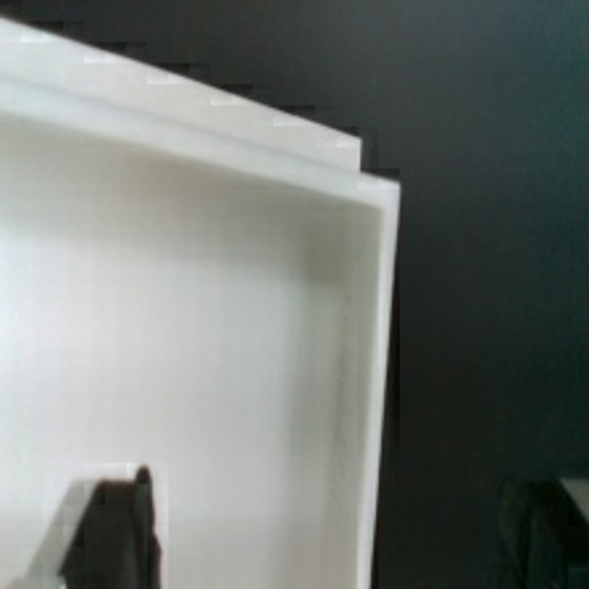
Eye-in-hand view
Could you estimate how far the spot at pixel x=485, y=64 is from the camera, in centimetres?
24.3 centimetres
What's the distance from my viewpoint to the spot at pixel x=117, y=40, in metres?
0.190 metres
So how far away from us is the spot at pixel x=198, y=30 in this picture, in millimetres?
199 millimetres
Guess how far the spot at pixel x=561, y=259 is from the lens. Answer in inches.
10.5 inches
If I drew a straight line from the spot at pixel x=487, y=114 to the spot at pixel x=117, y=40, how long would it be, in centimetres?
20.2 centimetres
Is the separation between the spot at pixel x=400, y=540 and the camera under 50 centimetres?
yes
